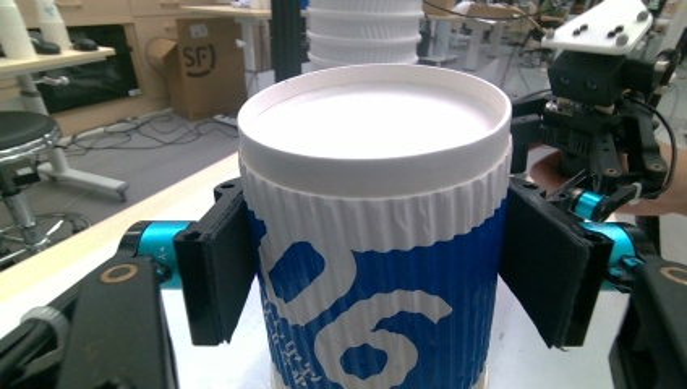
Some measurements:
Is the paper cup at pixel column 373, row 235 more in the foreground than pixel column 140, row 149?
Yes
How far away from the viewer does pixel column 49, row 187 sit? I need it in metres.
1.65m.
Is the distance from the camera to pixel column 7, row 203 greater than the distance to pixel column 200, row 106?
No
